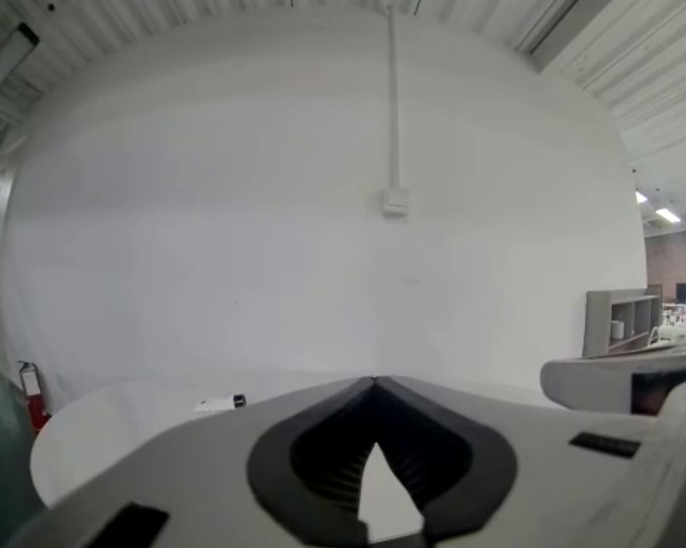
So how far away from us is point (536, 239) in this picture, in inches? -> Estimated at 29.6 in.
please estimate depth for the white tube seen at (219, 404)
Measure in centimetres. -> It's 46.9 cm away.
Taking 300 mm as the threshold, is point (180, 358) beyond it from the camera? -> yes
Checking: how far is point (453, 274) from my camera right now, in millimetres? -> Estimated at 733 mm.
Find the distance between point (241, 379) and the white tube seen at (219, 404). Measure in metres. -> That's roughly 0.151 m.
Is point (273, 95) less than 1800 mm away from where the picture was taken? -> yes
